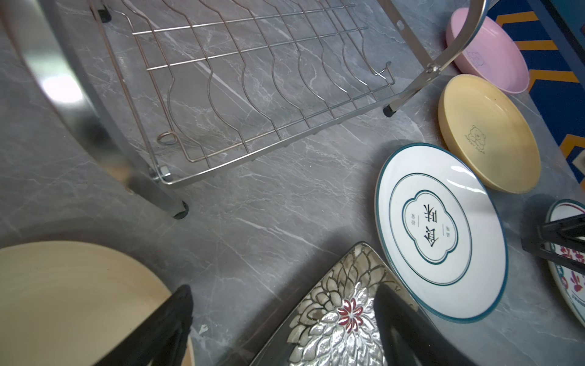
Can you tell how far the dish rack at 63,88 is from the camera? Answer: 6.9cm.
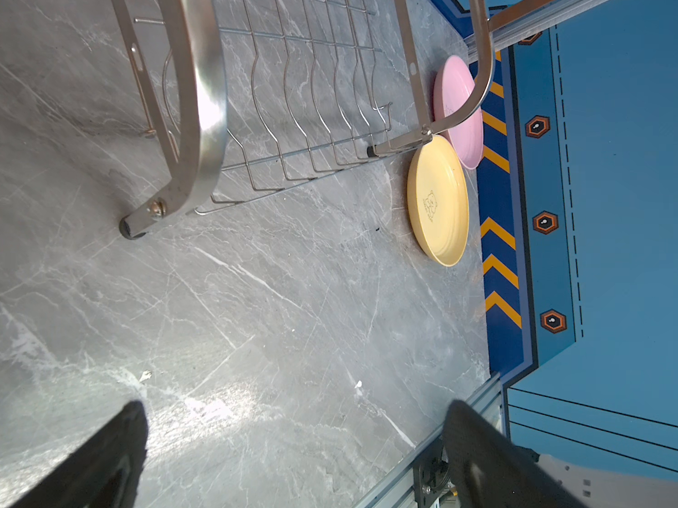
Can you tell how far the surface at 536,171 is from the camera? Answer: 73.1cm.
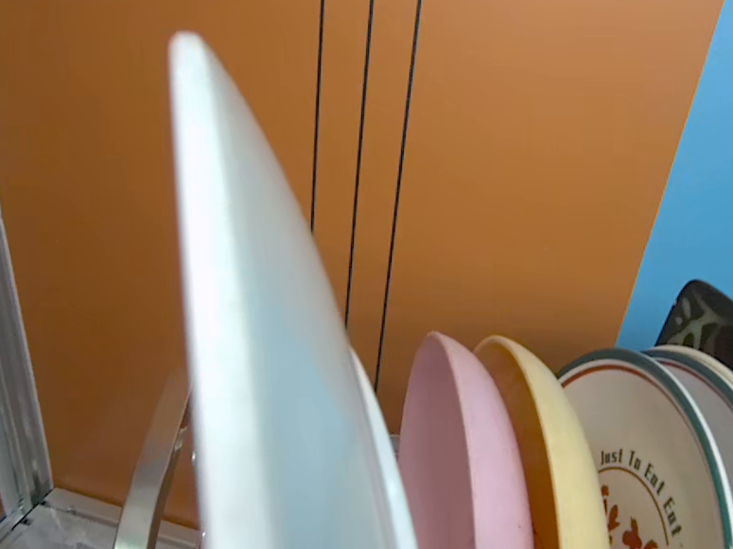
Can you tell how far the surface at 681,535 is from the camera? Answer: 23.4cm.
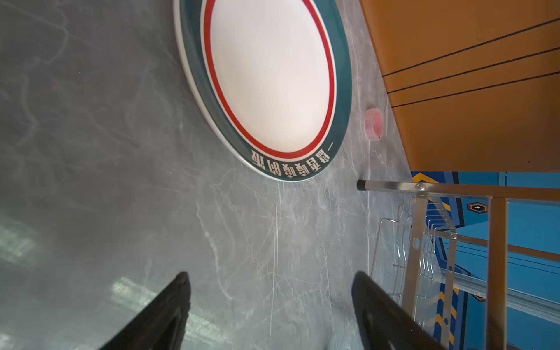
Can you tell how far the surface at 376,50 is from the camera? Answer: 37.5cm.
